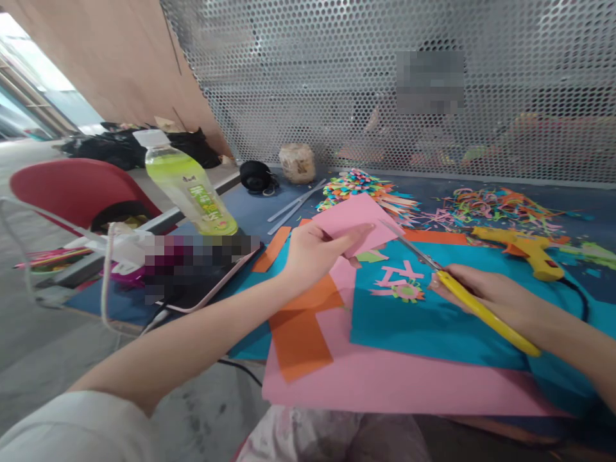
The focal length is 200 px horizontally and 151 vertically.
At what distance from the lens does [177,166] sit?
0.903 feet

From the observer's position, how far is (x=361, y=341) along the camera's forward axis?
0.21 m

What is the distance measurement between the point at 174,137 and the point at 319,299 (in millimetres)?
3363

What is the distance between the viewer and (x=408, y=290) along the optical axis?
0.25m

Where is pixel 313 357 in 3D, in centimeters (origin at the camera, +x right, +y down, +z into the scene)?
(0.7, 17.2, 20.4)

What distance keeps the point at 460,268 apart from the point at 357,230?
0.418 ft

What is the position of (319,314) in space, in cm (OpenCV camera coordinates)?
(1.5, 13.5, 24.4)

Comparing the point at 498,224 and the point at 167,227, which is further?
the point at 167,227

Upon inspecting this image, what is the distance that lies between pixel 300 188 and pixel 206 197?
26.0 centimetres

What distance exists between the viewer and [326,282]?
28.2 cm

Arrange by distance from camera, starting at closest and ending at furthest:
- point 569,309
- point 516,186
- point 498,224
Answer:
point 569,309
point 498,224
point 516,186

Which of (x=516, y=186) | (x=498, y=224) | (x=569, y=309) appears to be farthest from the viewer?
(x=516, y=186)

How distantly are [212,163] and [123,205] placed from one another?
2.43 metres

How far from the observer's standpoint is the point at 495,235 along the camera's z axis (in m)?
0.30

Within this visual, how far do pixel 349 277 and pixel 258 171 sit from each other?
16.20 inches

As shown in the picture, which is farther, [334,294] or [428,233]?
[428,233]

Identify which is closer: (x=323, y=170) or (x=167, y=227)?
(x=167, y=227)

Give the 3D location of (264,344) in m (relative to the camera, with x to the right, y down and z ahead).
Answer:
(-0.046, 0.163, 0.221)

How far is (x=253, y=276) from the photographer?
0.30 metres

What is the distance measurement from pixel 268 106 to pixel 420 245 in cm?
61.5

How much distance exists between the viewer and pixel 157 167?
10.76 inches

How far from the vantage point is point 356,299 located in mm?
248

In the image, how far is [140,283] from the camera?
0.984 ft
